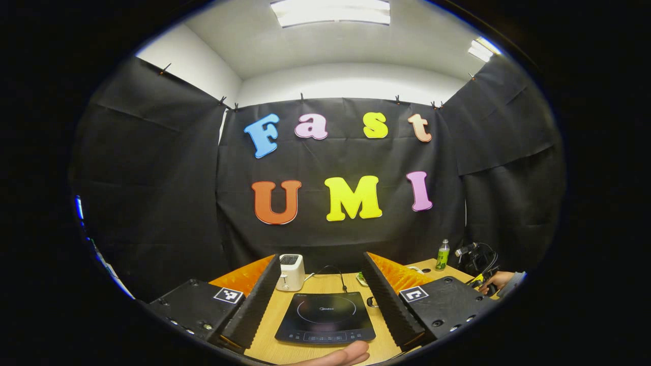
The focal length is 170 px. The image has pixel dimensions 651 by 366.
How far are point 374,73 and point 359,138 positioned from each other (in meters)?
1.387

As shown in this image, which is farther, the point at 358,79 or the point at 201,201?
the point at 358,79

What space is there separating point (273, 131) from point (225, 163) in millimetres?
419

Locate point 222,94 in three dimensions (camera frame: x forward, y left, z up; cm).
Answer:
(137.7, 124.0, 126.6)

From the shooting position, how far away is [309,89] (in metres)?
1.569

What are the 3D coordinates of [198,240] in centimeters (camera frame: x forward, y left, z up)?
(66.4, 70.5, -34.5)

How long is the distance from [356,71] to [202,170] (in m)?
2.098

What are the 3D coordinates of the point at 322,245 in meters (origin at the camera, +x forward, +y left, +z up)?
(0.902, 0.012, -0.396)

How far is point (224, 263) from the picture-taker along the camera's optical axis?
2.551 ft

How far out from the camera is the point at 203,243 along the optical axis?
0.688 m

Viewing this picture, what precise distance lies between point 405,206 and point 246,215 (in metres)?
0.990

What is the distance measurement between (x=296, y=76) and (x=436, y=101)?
5.726 feet

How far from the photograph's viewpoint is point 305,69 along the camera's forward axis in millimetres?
1685

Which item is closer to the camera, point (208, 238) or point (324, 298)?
point (324, 298)

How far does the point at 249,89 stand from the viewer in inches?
65.55

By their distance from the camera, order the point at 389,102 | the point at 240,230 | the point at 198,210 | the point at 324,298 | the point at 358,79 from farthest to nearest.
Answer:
the point at 358,79 > the point at 389,102 > the point at 240,230 > the point at 198,210 > the point at 324,298

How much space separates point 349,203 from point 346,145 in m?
0.423

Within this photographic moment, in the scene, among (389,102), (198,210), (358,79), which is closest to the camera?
(198,210)

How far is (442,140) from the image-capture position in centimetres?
100.5

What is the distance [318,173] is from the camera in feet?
3.241

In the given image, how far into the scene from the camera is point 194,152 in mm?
722

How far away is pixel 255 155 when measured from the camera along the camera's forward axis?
3.243 feet

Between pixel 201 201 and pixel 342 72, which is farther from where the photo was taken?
pixel 342 72
